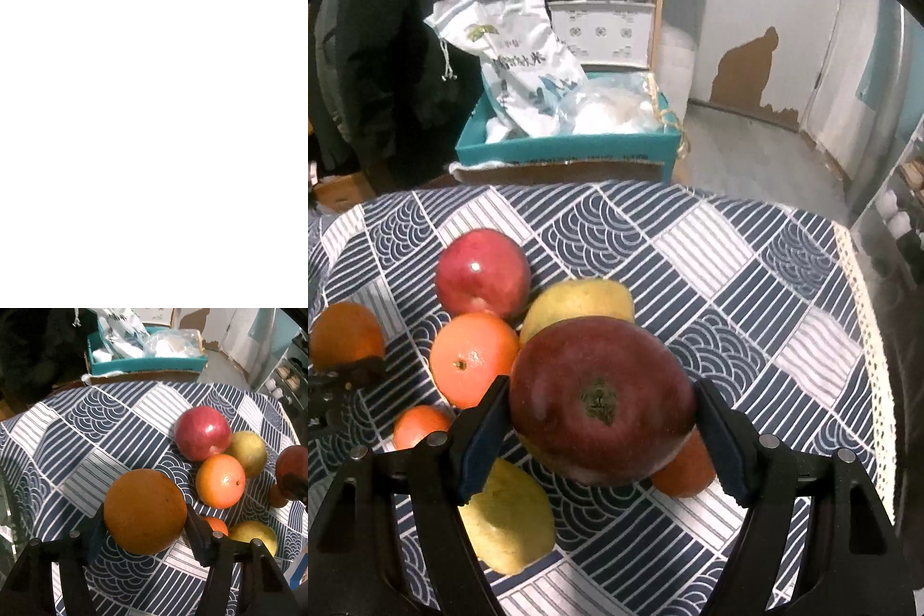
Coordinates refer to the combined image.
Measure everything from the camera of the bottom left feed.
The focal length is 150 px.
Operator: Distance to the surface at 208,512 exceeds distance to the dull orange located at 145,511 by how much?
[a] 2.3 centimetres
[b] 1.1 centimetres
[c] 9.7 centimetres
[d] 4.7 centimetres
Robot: c
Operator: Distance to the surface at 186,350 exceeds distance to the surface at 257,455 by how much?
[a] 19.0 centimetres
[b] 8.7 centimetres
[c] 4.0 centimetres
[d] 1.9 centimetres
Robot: a
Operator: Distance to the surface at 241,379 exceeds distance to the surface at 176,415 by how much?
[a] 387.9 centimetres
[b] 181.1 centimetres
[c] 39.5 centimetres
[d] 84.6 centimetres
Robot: d
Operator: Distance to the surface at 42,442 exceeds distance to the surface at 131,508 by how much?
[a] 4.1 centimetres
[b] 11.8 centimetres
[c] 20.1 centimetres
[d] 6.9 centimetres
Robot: d
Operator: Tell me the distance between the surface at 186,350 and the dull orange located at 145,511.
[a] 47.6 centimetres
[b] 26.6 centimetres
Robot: a
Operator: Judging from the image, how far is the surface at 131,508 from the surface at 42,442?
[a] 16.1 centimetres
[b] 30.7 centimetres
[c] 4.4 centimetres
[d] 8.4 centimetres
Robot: a
